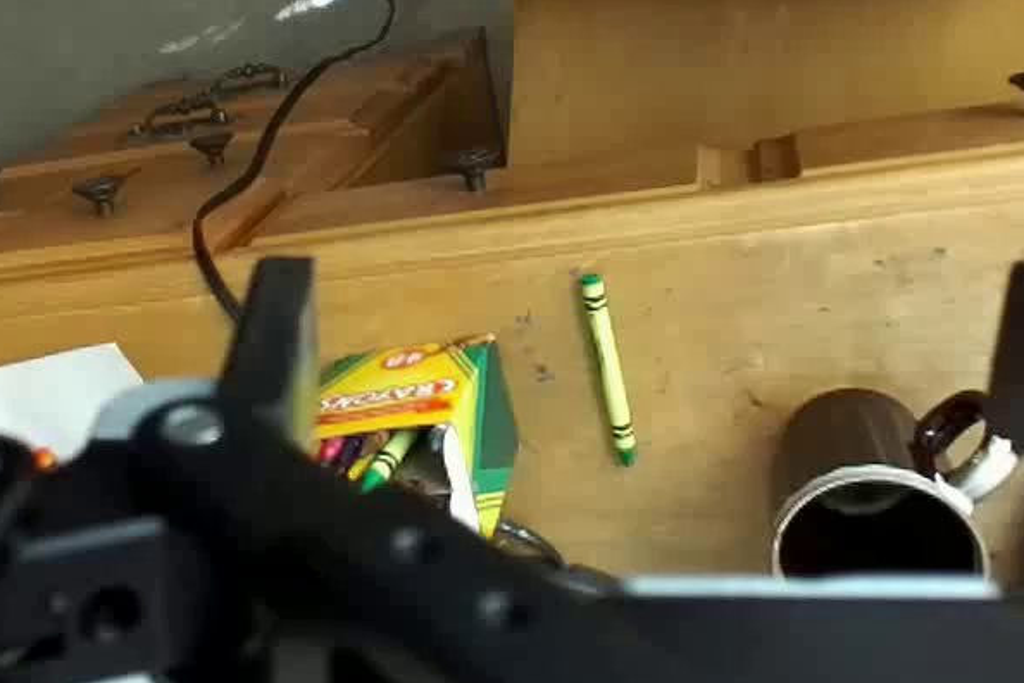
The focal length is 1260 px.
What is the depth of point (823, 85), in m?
0.849
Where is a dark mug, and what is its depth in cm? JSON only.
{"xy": [881, 468], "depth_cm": 44.9}
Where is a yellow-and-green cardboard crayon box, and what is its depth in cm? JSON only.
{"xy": [414, 385], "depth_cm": 52.2}
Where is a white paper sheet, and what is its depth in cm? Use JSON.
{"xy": [9, 402], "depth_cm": 61.8}
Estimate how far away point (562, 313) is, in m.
0.548
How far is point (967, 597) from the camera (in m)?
0.097
